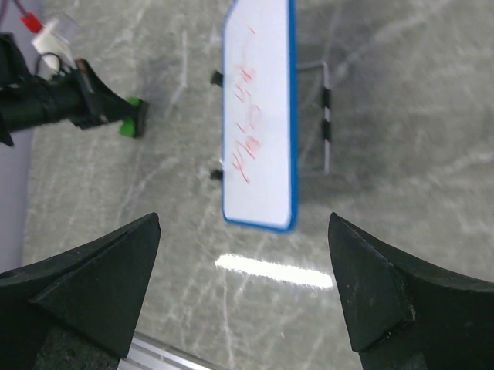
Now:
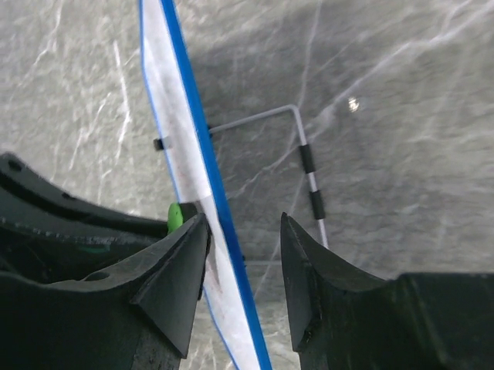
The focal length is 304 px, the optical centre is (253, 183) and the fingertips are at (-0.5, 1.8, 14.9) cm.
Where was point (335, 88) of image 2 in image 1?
[348, 52]
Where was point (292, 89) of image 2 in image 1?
[318, 54]
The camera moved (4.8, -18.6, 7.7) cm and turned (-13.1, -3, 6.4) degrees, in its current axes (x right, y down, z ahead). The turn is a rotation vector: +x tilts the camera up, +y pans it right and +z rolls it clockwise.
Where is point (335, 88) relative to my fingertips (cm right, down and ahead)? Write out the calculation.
Same point in image 1: (348, 52)
Lens distortion: small
With the camera's turn undone = (348, 52) rotated by (13.1, 3, -6.4) degrees = (359, -58)
Parallax in y = -58 - 88 = -146 px
Pixels from centre = -58 - 183 = -241 px
Depth = (focal length · move down - pixels from centre · move ahead) / parallax = (304 · (-18.6) - (-241) · 7.7) / (-146) = (-5654.4 - (-1855.7)) / (-146) = -3798.7 / (-146) = 26.0 cm
Right of the camera = (x - centre x) · depth / focal length = (335 - 253) · 26.0 / 304 = 7.0 cm
Down from the camera = (y - centre y) · depth / focal length = (88 - 183) · 26.0 / 304 = -8.1 cm
Offset = (right, down, depth) - fingertips = (7.0, -8.1, 26.0) - (-0.5, 1.8, 14.9) = (7.5, -9.9, 11.1) cm
Would closing now pinch that exact spot? no
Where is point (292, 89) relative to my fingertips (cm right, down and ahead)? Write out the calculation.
Same point in image 1: (318, 54)
Lens distortion: small
With the camera's turn undone = (318, 54) rotated by (13.1, 3, -6.4) degrees = (324, -50)
Parallax in y = -50 - 89 = -139 px
Pixels from centre = -50 - 183 = -233 px
Depth = (focal length · move down - pixels from centre · move ahead) / parallax = (304 · (-18.6) - (-233) · 7.7) / (-139) = (-5654.4 - (-1794.1)) / (-139) = -3860.3 / (-139) = 27.8 cm
Right of the camera = (x - centre x) · depth / focal length = (292 - 253) · 27.8 / 304 = 3.6 cm
Down from the camera = (y - centre y) · depth / focal length = (89 - 183) · 27.8 / 304 = -8.6 cm
Offset = (right, down, depth) - fingertips = (3.6, -8.6, 27.8) - (-0.5, 1.8, 14.9) = (4.1, -10.4, 12.9) cm
Would closing now pinch that exact spot? no
